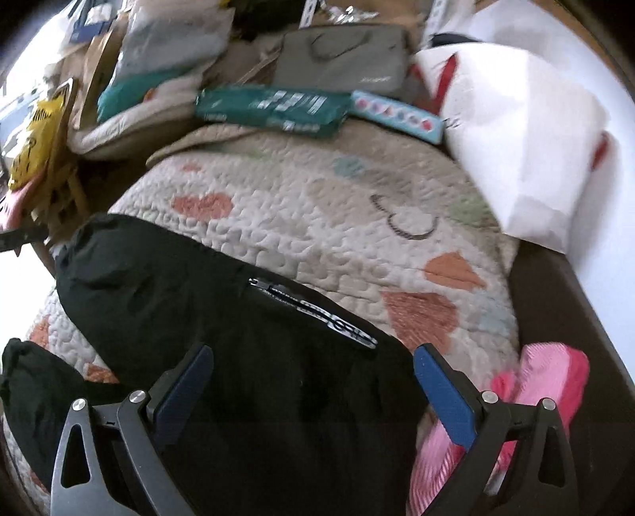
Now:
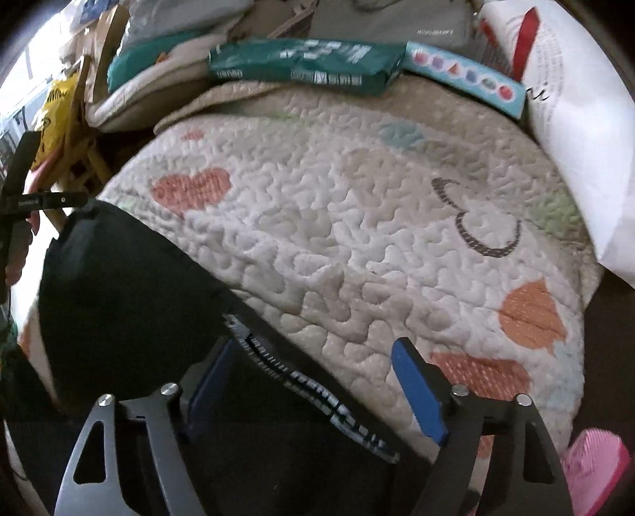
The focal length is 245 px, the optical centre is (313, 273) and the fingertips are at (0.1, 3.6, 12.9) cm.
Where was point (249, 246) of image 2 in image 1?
[260, 239]
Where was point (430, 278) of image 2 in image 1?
[372, 254]
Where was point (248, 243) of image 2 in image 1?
[260, 236]
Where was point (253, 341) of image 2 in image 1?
[273, 289]
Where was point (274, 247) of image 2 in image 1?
[277, 238]
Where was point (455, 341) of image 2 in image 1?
[393, 283]
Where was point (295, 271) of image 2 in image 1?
[291, 251]
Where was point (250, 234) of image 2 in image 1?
[260, 232]
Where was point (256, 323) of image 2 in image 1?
[273, 279]
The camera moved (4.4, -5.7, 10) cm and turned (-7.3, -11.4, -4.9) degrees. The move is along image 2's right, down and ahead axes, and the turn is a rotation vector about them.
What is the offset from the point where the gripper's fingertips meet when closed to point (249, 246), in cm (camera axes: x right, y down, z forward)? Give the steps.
Match in image 1: (260, 239)
Lens distortion: small
With the camera's turn undone = (260, 239) rotated by (7.3, 11.4, 4.9) degrees = (313, 205)
Shift in x = 313 - 249 = 64 px
Pixels from centre = 313 - 313 = 0 px
Depth = (focal length × move right - pixels from centre × move ahead) / shift = (245 × 4.4 - 0 × 10) / 64 = (1078 - 0) / 64 = 1078 / 64 = 16.8 cm
Right of the camera ≈ -4.6 cm
Down from the camera ≈ -1.9 cm
Offset = (right, down, depth) - fingertips = (-4.6, -1.9, 16.8) - (0.1, 3.6, 12.9) = (-4.7, -5.5, 3.9) cm
If I closed now, would that point be between the fingertips? no
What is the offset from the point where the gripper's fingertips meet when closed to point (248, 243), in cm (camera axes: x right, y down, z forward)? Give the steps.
Match in image 1: (260, 236)
Lens distortion: small
With the camera's turn undone = (260, 236) rotated by (7.3, 11.4, 4.9) degrees = (313, 202)
Shift in x = 313 - 248 = 65 px
Pixels from centre = 313 - 313 = 0 px
Depth = (focal length × move right - pixels from centre × move ahead) / shift = (245 × 4.4 - 0 × 10) / 65 = (1078 - 0) / 65 = 1078 / 65 = 16.6 cm
Right of the camera = (x - centre x) × depth / focal length = (248 - 313) × 16.6 / 245 = -4.4 cm
Down from the camera = (y - centre y) × depth / focal length = (243 - 273) × 16.6 / 245 = -2.0 cm
Offset = (right, down, depth) - fingertips = (-4.4, -2.0, 16.6) - (0.1, 3.6, 12.9) = (-4.5, -5.6, 3.7) cm
If I closed now, would that point be between the fingertips? no
